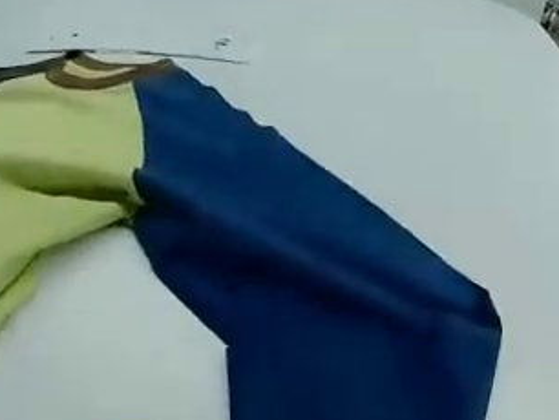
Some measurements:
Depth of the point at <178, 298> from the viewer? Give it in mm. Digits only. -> 171
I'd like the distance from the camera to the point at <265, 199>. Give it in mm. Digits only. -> 212
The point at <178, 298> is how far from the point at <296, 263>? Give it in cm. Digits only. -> 5.8
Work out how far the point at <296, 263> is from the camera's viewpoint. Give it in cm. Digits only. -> 17.5
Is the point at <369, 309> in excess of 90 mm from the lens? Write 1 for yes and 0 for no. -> 1
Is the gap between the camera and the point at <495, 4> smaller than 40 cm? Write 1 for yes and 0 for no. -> 0
